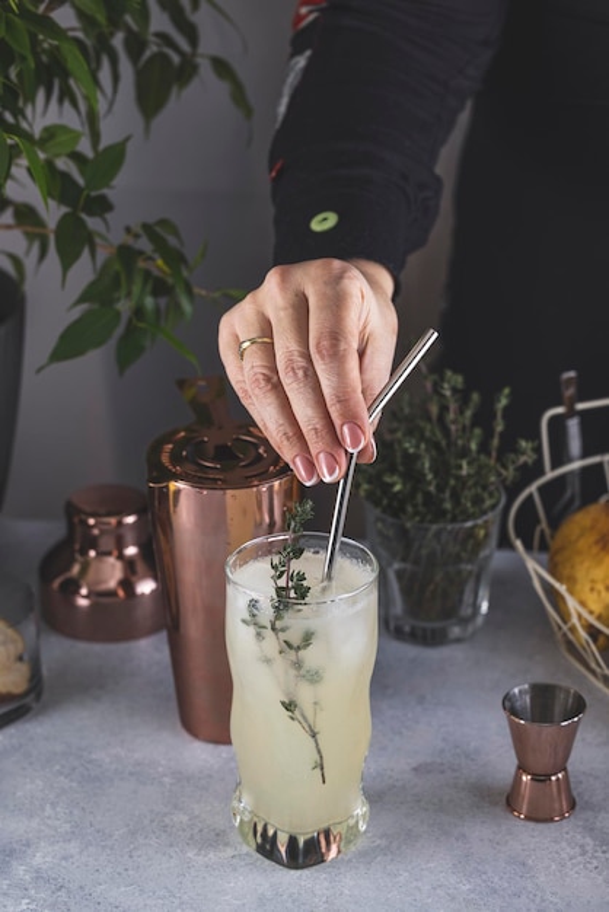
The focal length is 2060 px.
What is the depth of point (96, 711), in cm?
115.5
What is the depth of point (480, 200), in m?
1.439
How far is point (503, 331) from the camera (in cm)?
145.4
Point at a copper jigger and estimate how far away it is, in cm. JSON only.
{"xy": [542, 749], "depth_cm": 103.8}
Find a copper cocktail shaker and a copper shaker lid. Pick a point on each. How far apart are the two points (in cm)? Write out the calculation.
Copper cocktail shaker: pixel (200, 538), depth ≈ 107.8 cm
Copper shaker lid: pixel (213, 446), depth ≈ 110.9 cm
Difference in the image plane ≈ 4.8 cm
Depth difference = 110.9 - 107.8 = 3.1 cm
Straight-line distance = √(difference in the image plane² + depth difference²) = √(4.8² + 3.1²) = 5.7 cm
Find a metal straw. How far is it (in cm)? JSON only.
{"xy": [351, 464], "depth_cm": 101.1}
